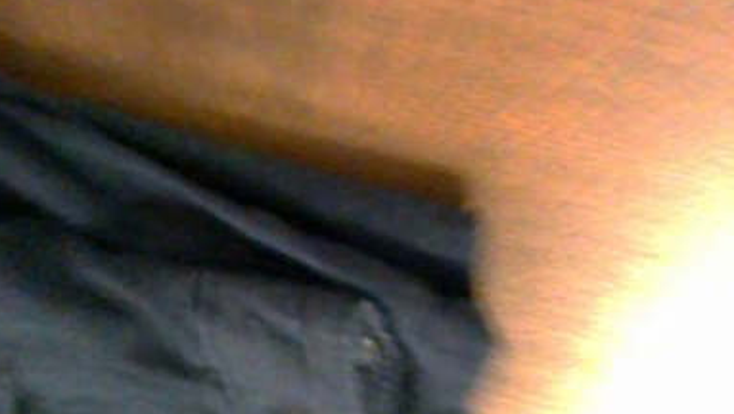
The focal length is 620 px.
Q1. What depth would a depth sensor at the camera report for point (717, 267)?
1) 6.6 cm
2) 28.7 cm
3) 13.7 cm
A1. 3

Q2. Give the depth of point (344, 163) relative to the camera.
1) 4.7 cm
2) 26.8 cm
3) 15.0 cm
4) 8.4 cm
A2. 3

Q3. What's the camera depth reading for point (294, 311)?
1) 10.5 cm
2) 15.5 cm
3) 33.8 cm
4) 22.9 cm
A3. 2

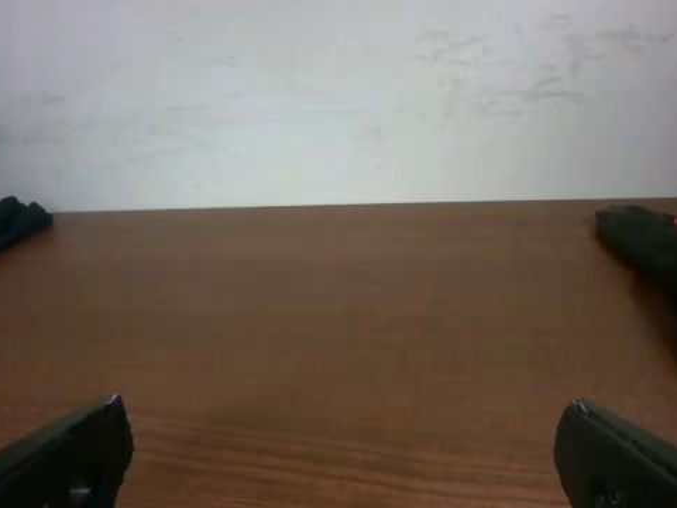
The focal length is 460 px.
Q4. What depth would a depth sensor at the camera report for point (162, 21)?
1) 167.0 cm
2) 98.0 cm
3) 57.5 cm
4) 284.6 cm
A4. 3

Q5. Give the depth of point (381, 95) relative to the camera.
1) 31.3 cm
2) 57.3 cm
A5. 2

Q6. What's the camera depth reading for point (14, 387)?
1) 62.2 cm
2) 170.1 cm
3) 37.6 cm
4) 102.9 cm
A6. 3

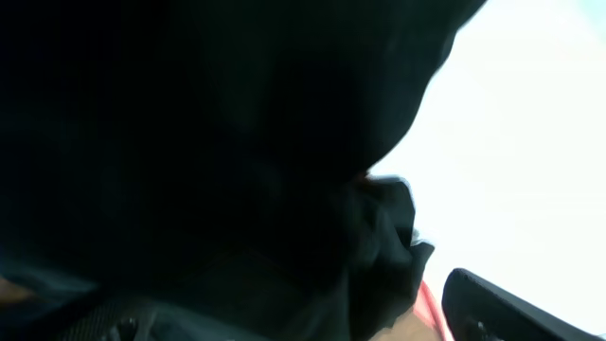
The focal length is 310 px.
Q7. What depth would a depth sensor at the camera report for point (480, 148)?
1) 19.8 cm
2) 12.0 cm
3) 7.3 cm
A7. 1

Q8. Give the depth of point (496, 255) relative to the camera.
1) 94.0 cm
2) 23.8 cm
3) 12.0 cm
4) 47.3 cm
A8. 2

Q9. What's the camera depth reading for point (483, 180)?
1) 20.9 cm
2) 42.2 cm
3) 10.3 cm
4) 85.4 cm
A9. 1

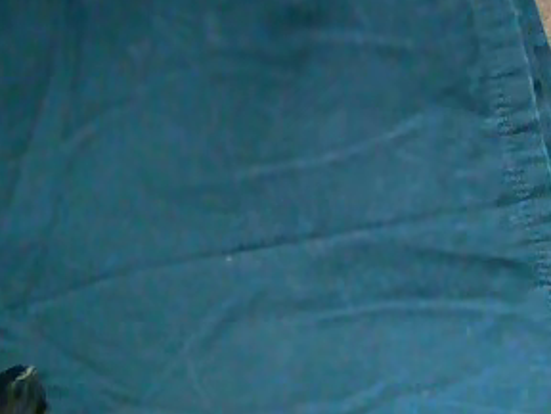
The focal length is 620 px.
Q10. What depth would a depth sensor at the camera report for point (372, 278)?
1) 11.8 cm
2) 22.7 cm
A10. 2

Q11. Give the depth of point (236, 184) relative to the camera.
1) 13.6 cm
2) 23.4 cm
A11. 2

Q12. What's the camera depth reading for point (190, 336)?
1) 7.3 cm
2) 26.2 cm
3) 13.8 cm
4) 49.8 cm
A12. 2

